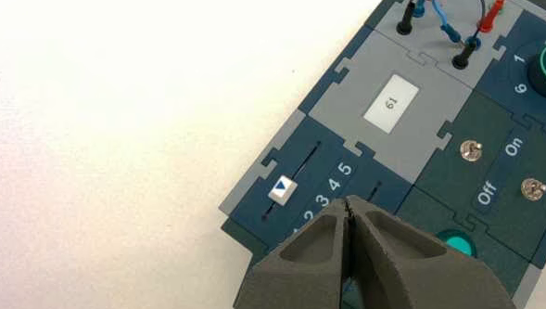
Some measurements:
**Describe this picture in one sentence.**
A dark gripper reaches over a board of interlocking blue, grey and green panels with a slider, switches, buttons and plugged-in cables, resting on a pale surface.

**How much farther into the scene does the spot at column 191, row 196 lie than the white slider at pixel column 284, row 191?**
about 9.2 centimetres

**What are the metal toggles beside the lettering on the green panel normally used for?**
They are normally used to switch something on or off.

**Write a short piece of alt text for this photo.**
Close-up from above of a robot gripper over a puzzle-like control panel on a pale surface.

